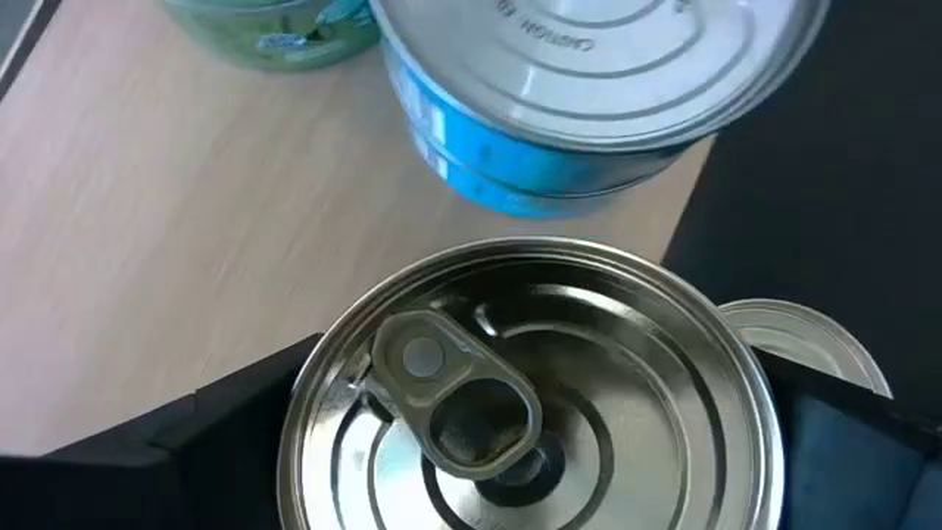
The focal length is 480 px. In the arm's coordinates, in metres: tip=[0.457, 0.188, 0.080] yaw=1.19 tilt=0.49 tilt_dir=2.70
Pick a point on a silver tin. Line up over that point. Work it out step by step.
Silver tin: at (655, 455)
Where the gripper would land: (519, 353)
Error right in the image: about 0.019 m
Error up in the image: about -0.016 m
Image right, in the arm's axes = (cos(yaw), sin(yaw)) = (cos(1.19), sin(1.19)) = (0.372, 0.928)
Image up, in the arm's axes = (-sin(yaw), cos(yaw)) = (-0.928, 0.372)
Move = error right * image right + error up * image up = 0.019 * (0.372, 0.928) + (-0.016) * (-0.928, 0.372) = (0.022, 0.012) m
New position = tip + move = (0.457, 0.188) + (0.022, 0.012) = (0.479, 0.200) m
Distance to move = sqrt(0.022^2 + 0.012^2) = 0.025 m
Lined up to begin with (within 0.02 m)? 0.025 >= 0.02, so no
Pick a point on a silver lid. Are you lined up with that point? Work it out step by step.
Silver lid: at (780, 326)
Where the gripper would land: (519, 353)
Error right in the image: about 0.084 m
Error up in the image: about 0.007 m
Image right, in the arm's axes = (cos(yaw), sin(yaw)) = (cos(1.19), sin(1.19)) = (0.372, 0.928)
Image up, in the arm's axes = (-sin(yaw), cos(yaw)) = (-0.928, 0.372)
Move = error right * image right + error up * image up = 0.084 * (0.372, 0.928) + 0.007 * (-0.928, 0.372) = (0.025, 0.081) m
New position = tip + move = (0.457, 0.188) + (0.025, 0.081) = (0.482, 0.269) m
Distance to move = sqrt(0.025^2 + 0.081^2) = 0.085 m
Lined up (within 0.02 m)? 0.085 >= 0.02, so no
